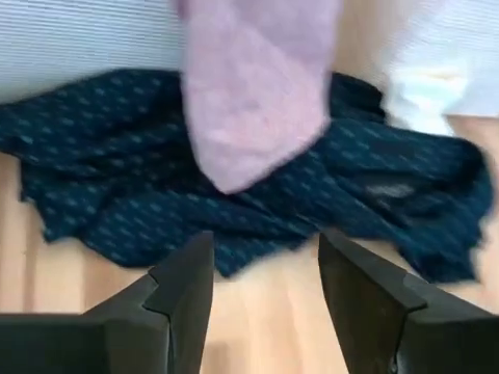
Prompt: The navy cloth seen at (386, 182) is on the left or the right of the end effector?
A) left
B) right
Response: B

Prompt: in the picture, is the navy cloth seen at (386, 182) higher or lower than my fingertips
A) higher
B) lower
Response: A

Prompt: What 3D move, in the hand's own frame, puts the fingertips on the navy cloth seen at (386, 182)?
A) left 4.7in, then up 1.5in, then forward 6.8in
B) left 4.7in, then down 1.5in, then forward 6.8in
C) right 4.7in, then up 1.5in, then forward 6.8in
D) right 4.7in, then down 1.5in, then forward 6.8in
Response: D

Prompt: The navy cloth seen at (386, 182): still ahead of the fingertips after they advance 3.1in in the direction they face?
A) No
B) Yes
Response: B

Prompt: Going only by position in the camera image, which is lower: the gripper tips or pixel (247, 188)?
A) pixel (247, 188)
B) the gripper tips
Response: B

